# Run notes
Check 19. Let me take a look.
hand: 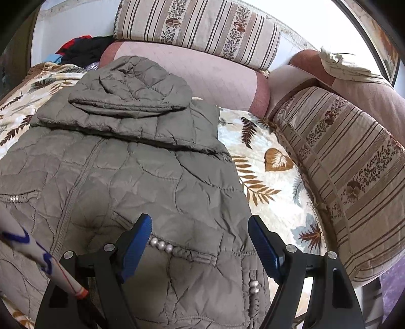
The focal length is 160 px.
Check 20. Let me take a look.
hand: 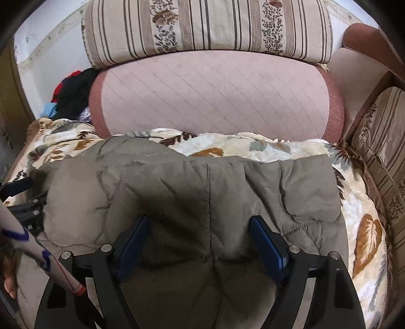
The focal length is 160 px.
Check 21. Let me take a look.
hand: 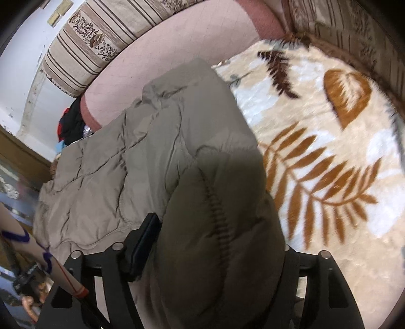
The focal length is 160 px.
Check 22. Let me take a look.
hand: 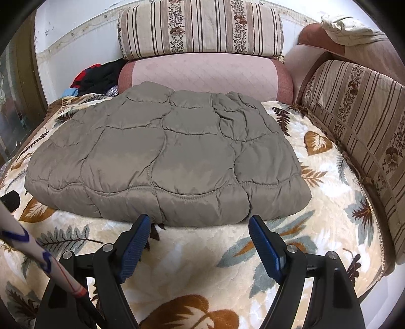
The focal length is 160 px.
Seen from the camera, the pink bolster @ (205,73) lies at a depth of 52.7cm.
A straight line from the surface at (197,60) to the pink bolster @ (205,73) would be 7.2cm long.
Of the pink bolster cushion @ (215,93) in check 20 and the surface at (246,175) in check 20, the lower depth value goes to the surface at (246,175) in check 20.
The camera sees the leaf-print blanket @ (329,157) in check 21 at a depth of 12.9cm.
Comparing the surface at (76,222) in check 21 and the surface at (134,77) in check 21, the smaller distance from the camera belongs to the surface at (76,222) in check 21.
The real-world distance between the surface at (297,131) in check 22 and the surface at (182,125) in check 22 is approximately 38.0cm.
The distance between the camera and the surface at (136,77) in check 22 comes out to 53.0cm.
